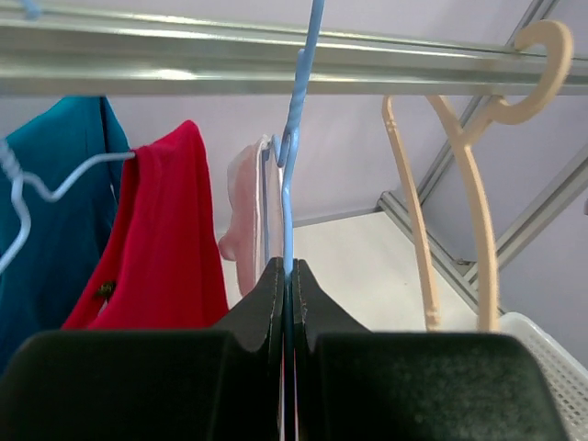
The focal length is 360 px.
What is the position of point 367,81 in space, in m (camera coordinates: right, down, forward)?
(0.046, -0.091, 0.227)

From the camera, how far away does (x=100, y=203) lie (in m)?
0.386

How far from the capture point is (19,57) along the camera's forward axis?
14.3cm

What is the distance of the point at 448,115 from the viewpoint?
1.213ft

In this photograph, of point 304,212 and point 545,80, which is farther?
point 304,212

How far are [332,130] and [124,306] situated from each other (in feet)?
1.789

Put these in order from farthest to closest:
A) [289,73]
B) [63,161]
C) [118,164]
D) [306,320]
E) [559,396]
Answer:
[559,396] → [118,164] → [63,161] → [289,73] → [306,320]

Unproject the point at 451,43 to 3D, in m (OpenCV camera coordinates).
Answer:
(0.116, -0.134, 0.263)

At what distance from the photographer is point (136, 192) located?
26.6 centimetres

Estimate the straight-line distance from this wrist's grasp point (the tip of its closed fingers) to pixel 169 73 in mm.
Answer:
112

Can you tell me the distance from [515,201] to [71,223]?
32.58 inches

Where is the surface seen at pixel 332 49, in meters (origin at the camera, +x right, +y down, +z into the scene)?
(0.021, -0.100, 0.204)

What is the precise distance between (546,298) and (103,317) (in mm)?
808

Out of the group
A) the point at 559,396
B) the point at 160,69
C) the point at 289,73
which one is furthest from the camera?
the point at 559,396

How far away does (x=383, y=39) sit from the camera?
9.10 inches

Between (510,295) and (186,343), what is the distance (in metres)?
0.905

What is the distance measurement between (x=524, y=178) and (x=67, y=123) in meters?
0.819

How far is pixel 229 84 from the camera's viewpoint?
0.620ft

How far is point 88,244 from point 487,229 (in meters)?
0.399

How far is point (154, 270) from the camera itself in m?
0.305

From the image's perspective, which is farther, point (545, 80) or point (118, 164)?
point (118, 164)

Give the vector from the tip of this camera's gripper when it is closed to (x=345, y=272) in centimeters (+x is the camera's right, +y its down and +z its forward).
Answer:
(11.0, 8.5, 61.9)

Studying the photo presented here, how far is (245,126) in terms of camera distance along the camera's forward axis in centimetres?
60.8

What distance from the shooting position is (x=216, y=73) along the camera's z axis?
0.183 m

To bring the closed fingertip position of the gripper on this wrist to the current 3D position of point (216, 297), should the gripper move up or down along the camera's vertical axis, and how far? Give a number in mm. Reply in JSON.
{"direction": "down", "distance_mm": 75}

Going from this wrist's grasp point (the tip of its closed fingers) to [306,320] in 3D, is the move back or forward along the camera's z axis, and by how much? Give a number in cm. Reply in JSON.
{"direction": "back", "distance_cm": 6.5}

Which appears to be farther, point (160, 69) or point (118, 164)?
point (118, 164)
